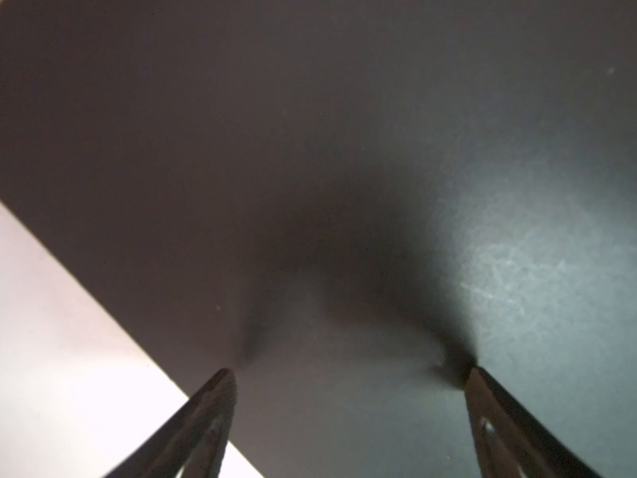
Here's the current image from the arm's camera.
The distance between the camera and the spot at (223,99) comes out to 7.4cm.
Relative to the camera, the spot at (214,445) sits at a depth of 8.8cm.
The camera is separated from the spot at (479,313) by 8.5cm.
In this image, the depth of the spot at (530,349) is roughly 8.6cm.
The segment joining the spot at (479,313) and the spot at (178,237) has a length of 10.2cm.
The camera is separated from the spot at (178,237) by 9.2cm.
